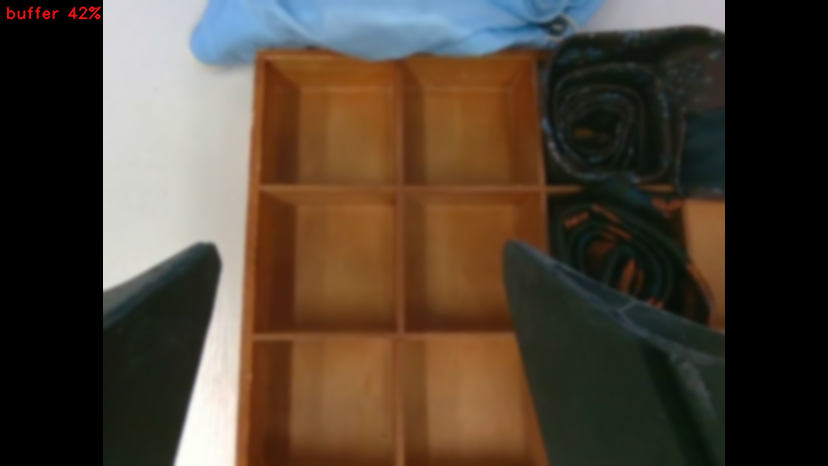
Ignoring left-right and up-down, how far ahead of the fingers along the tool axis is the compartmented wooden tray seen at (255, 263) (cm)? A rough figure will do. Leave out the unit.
7
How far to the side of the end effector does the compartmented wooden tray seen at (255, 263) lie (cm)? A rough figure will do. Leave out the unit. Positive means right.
-6
